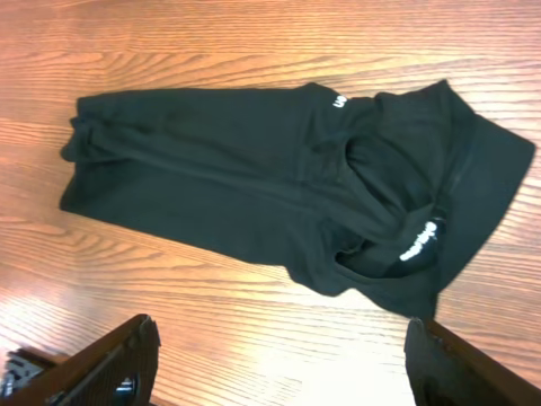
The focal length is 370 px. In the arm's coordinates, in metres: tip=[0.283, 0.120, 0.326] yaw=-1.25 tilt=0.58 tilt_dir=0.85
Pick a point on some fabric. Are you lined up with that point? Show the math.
Fabric: at (353, 191)
Spot straight below the gripper: (372, 254)
Error right in the picture ≈ -0.021 m
Error up in the picture ≈ 0.067 m
Picture right, in the arm's axes = (cos(yaw), sin(yaw)) = (cos(-1.25), sin(-1.25)) = (0.315, -0.949)
Picture up, in the arm's axes = (-sin(yaw), cos(yaw)) = (0.949, 0.315)
Move = error right * picture right + error up * picture up = -0.021 * (0.315, -0.949) + 0.067 * (0.949, 0.315) = (0.057, 0.041) m
Target = tip + move = (0.283, 0.120) + (0.057, 0.041) = (0.340, 0.161) m
Distance to move = sqrt(0.057^2 + 0.041^2) = 0.070 m
Lined up (within 0.02 m)? 0.070 >= 0.02, so no
